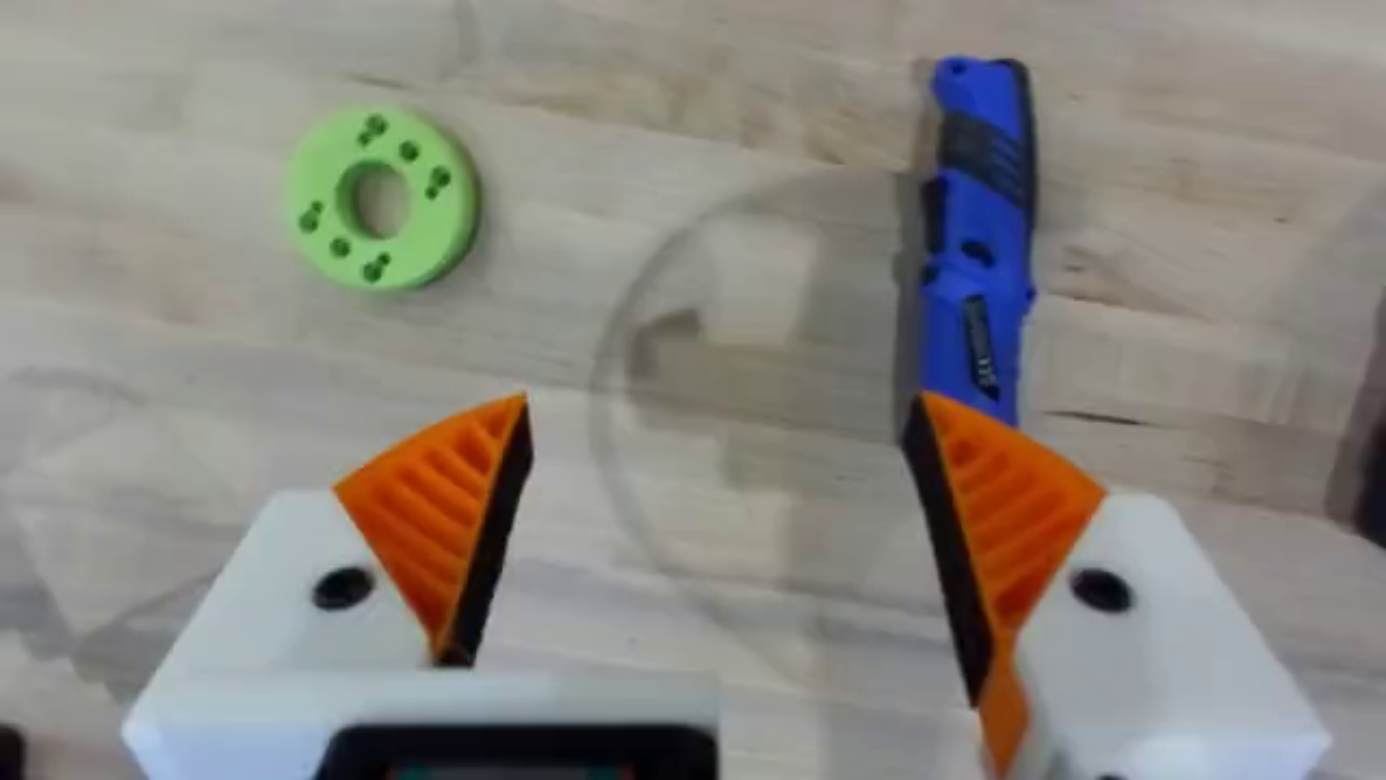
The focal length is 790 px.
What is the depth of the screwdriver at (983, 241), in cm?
35.8
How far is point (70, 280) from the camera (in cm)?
41.2
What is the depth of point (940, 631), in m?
0.434
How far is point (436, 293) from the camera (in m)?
0.410
